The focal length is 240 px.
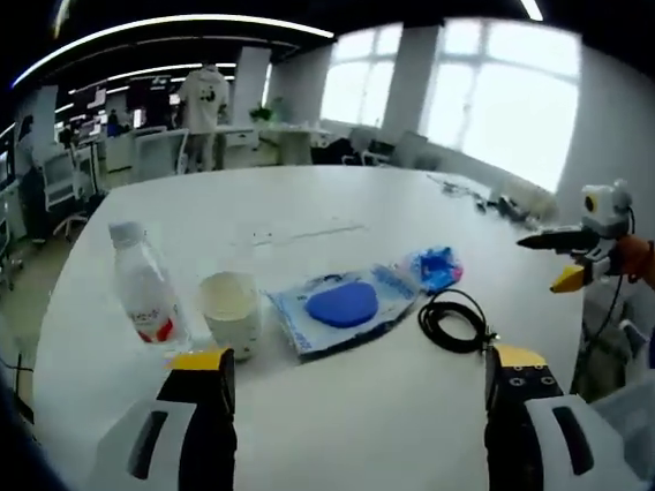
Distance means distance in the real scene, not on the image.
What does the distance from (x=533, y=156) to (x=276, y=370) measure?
8.082ft

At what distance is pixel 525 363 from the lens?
7.3cm

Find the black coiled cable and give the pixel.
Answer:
(457,322)

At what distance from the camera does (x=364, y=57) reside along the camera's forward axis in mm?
2920

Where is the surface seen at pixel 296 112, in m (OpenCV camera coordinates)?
(-0.715, -2.866, 4.715)

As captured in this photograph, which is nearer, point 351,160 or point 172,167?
point 172,167

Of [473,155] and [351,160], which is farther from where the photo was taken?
[351,160]

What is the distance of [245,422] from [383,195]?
80.2 centimetres

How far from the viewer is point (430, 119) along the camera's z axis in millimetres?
2363

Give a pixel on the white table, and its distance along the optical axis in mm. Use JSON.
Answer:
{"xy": [339, 423], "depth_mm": 195}

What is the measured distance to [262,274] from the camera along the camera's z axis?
385 mm

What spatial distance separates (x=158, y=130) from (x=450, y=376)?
2.380m

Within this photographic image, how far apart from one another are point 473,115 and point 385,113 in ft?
4.165

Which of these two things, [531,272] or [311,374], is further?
[531,272]

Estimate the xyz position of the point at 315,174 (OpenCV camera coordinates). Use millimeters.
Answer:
(-52, -289, 972)

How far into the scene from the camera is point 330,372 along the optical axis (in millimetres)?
249

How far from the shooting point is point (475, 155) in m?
2.023

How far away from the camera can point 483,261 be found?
519 millimetres

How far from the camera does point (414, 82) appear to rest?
2.358 m
